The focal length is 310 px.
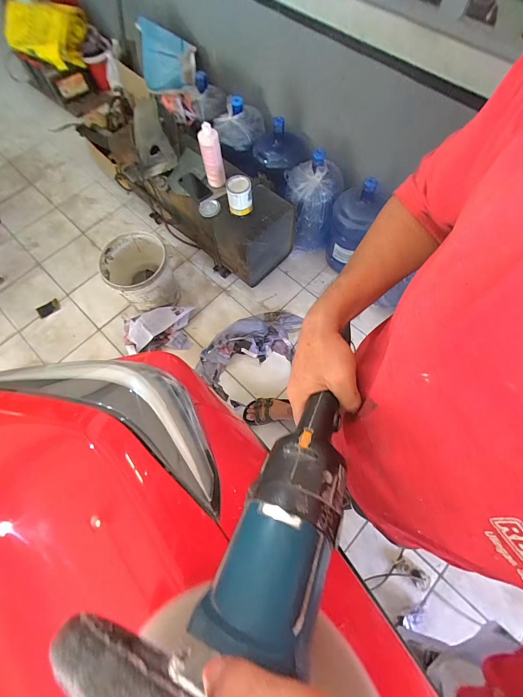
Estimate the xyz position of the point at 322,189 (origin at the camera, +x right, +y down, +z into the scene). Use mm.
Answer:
(267, -700, 1385)

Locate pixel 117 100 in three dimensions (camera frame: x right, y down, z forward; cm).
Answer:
(-83.3, -143.2, 181.3)

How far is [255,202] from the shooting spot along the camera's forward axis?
134.9cm

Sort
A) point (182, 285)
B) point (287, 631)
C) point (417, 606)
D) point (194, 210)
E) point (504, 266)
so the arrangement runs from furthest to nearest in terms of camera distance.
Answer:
point (182, 285) → point (194, 210) → point (417, 606) → point (287, 631) → point (504, 266)

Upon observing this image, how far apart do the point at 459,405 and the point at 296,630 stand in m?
0.199

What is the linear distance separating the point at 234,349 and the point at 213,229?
0.529m

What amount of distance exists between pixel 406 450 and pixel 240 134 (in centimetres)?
173.7

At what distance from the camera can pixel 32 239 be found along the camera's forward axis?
1.767m

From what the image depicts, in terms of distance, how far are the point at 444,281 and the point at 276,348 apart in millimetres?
1246

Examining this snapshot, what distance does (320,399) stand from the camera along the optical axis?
1.118ft

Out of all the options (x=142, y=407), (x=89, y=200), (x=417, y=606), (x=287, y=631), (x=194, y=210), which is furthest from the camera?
(x=89, y=200)

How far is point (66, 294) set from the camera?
166.0cm

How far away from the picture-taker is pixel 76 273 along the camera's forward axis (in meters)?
1.691

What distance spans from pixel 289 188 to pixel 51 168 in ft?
5.269

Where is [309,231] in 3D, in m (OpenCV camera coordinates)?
(0.234, -0.570, 1.536)

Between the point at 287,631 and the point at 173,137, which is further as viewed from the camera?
the point at 173,137

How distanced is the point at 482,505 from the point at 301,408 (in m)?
0.176

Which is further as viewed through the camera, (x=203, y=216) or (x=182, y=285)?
(x=182, y=285)

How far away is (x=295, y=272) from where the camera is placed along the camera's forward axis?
5.418ft

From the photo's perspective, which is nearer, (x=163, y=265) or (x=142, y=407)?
(x=142, y=407)

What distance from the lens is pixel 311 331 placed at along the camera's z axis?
1.173 ft

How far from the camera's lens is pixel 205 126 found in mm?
1201

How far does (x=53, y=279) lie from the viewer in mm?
1697
